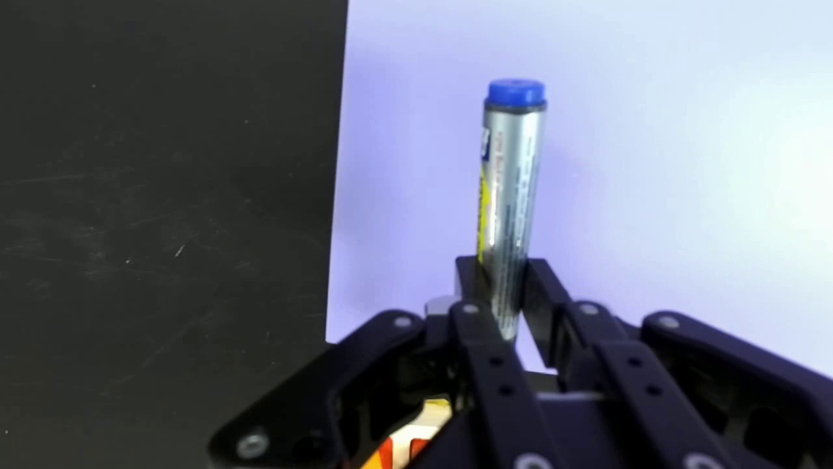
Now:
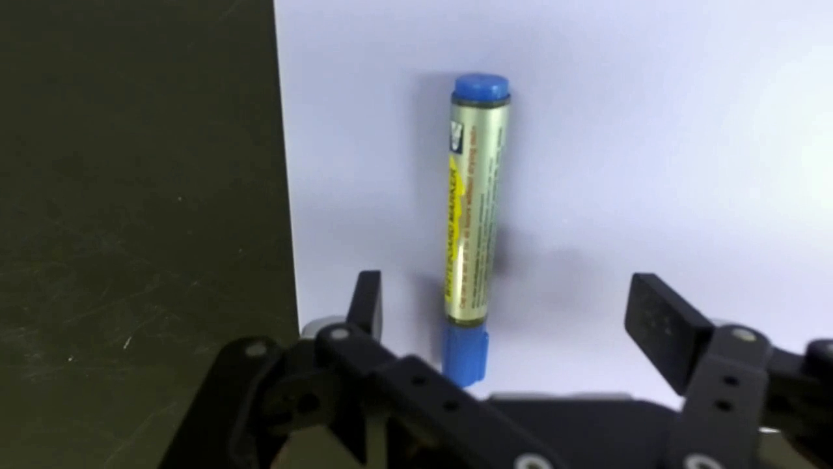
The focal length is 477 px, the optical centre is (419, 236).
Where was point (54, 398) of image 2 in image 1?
[107, 297]
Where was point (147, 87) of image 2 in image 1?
[234, 19]
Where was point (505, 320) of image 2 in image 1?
hidden
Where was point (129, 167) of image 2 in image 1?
[208, 89]
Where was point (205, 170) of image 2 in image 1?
[271, 97]
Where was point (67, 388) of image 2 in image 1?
[120, 289]
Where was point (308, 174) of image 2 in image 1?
[358, 110]
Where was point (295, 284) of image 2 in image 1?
[333, 211]
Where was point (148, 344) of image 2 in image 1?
[197, 254]
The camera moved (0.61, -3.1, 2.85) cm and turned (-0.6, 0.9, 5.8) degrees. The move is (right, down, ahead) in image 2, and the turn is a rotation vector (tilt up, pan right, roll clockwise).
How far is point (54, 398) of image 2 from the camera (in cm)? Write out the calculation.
Match in image 1: (107, 297)
Lens distortion: small
Without the rotation = (107, 297) rotated by (0.6, -0.9, -5.8) degrees = (104, 324)
Parallax in y = 324 - 398 = -74 px
Pixels from centre = 324 - 236 = 88 px
Depth = (focal length * move down - pixels from centre * move ahead) / parallax = (477 * (-3.1) - 88 * 2.85) / (-74) = (-1478.7 - 250.8) / (-74) = -1729.5 / (-74) = 23.4 cm
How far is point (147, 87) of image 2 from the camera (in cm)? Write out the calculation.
Match in image 1: (234, 19)
Lens distortion: small
Without the rotation = (234, 19) rotated by (0.6, -0.9, -5.8) degrees = (203, 32)
Parallax in x = 203 - 147 = 56 px
Pixels from centre = 203 - 419 = -216 px
Depth = (focal length * move right - pixels from centre * move ahead) / parallax = (477 * 0.61 - (-216) * 2.85) / 56 = (290.97 - (-615.6)) / 56 = 906.57 / 56 = 16.2 cm
